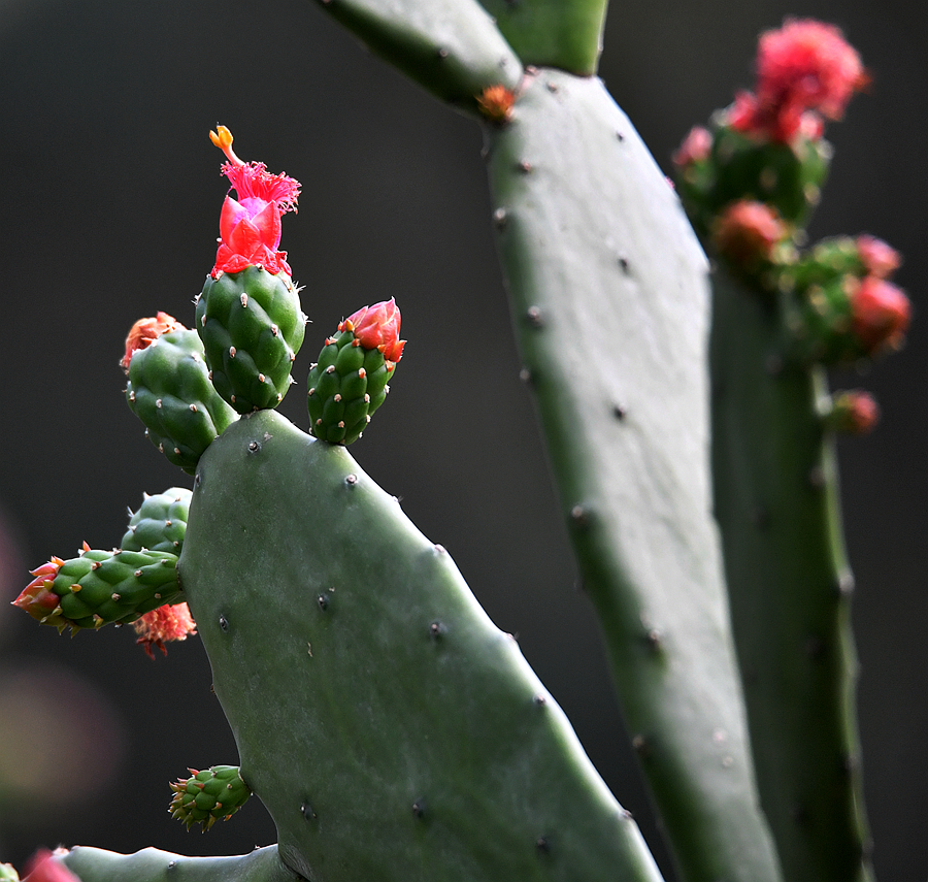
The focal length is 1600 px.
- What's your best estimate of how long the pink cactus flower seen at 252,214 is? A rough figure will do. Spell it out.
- Four centimetres.
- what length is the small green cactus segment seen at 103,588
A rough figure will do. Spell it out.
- Five centimetres.
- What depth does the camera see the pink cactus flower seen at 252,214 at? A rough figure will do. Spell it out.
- Forty-nine centimetres.
